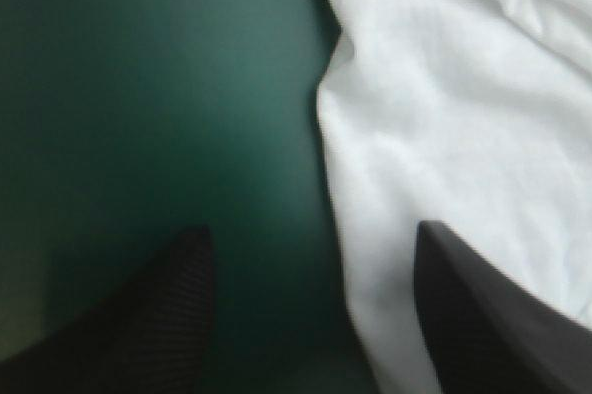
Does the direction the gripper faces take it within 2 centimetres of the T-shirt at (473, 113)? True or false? False.
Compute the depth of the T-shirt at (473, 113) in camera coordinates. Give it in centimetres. 14.3 centimetres.
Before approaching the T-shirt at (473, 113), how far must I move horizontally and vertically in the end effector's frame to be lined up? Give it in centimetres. 4.6 centimetres to the right, then 2.6 centimetres up.
